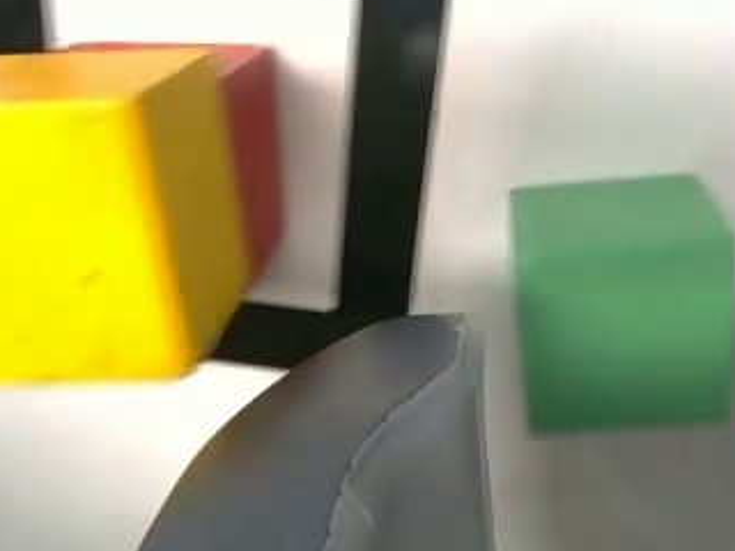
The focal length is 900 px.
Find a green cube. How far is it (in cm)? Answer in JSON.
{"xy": [628, 260], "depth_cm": 15.9}
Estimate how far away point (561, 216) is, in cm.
17.5
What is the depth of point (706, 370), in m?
0.169
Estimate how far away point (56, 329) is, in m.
0.125
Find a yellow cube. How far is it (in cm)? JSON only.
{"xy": [51, 191], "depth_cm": 11.5}
